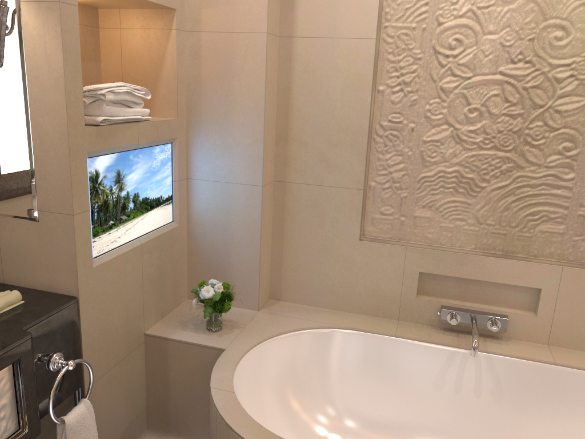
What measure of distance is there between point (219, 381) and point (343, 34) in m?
1.48

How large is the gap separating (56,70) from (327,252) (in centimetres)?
137

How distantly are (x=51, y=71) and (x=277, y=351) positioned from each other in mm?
1376

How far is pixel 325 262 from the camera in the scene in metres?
2.40

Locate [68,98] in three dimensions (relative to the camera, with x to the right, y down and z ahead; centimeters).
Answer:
(-69, -37, 155)

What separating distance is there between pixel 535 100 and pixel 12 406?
2.11 meters

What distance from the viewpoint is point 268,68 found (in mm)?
2139

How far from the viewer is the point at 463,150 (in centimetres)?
214

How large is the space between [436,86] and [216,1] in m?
0.98

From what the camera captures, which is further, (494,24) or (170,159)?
(170,159)

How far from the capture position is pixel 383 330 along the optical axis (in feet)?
7.41

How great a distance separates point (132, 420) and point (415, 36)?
198 centimetres

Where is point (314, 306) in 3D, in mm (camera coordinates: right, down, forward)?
(107, 425, 2471)

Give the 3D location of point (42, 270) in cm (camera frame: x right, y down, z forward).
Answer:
(-85, 17, 172)

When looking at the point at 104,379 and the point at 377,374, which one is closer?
the point at 104,379

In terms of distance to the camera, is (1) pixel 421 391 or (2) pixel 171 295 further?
(2) pixel 171 295

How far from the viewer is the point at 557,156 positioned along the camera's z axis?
2040 mm

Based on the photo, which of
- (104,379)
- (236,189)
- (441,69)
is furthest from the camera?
(236,189)

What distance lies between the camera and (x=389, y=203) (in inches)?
89.6

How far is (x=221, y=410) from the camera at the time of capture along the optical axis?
5.44ft

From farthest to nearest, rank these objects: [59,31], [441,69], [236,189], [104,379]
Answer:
1. [236,189]
2. [441,69]
3. [104,379]
4. [59,31]

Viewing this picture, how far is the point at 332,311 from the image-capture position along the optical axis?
2424 mm

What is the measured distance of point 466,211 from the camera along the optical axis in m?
2.19
